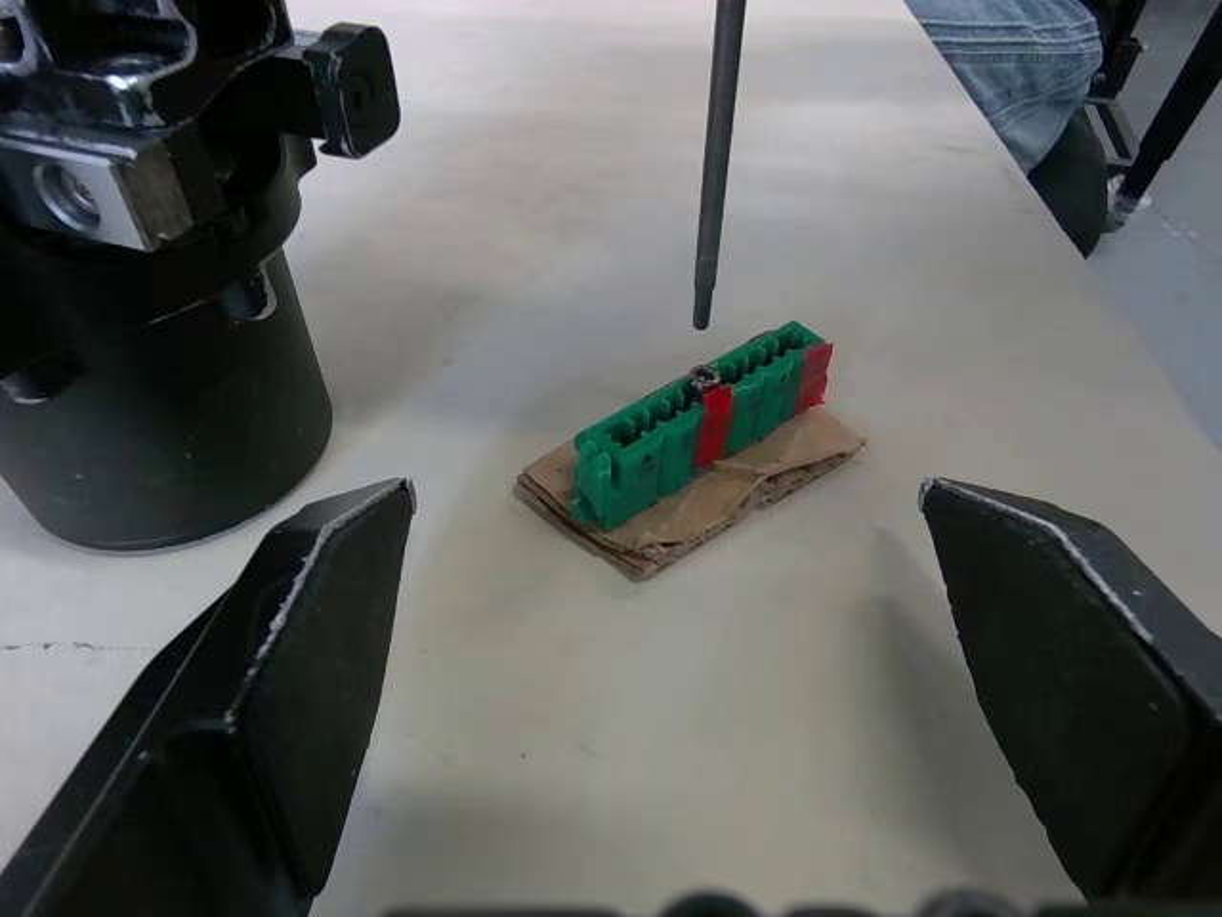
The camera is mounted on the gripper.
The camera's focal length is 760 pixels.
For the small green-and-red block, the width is 1.4 cm.
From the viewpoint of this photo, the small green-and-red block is 10.6 cm away.
